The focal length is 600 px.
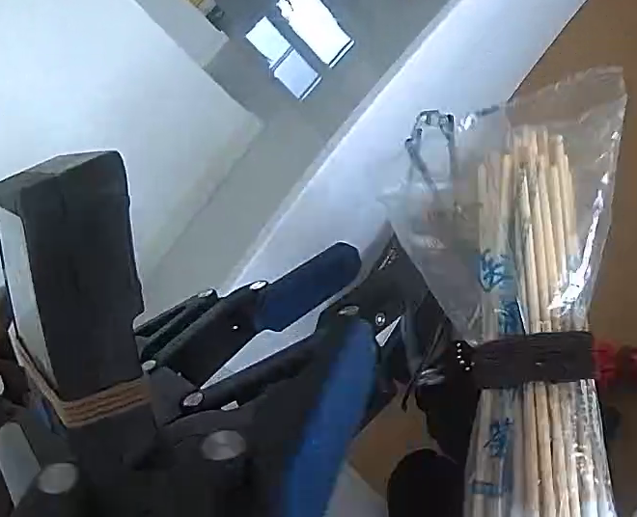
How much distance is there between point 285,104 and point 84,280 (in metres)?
2.137

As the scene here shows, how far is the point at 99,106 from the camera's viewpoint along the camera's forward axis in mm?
1855

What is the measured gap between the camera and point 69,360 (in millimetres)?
131

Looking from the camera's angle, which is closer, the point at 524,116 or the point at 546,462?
the point at 546,462

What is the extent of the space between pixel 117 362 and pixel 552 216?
0.371ft

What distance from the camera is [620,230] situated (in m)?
0.305

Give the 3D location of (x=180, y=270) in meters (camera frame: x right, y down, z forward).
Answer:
(-0.473, 0.049, 2.002)

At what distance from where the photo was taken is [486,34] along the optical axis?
1.358 feet

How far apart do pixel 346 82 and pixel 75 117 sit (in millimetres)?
936

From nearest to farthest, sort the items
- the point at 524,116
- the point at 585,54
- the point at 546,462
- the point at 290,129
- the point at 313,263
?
the point at 546,462 < the point at 524,116 < the point at 313,263 < the point at 585,54 < the point at 290,129

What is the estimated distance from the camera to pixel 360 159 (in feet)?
1.333

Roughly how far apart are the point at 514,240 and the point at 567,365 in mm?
33

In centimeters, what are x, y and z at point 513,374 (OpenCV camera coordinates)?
(4.3, 2.7, 12.8)

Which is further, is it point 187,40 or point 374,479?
point 187,40

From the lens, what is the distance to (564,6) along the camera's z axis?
0.436 meters

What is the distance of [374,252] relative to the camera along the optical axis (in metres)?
0.436

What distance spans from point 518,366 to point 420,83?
31.6 cm

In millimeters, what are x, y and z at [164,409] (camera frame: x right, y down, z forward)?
(-58, 54, 207)

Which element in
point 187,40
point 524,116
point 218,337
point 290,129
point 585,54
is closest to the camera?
point 524,116

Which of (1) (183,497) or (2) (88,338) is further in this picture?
(2) (88,338)

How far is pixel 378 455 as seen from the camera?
345 mm

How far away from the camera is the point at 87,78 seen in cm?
179.9

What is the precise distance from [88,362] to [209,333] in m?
0.104
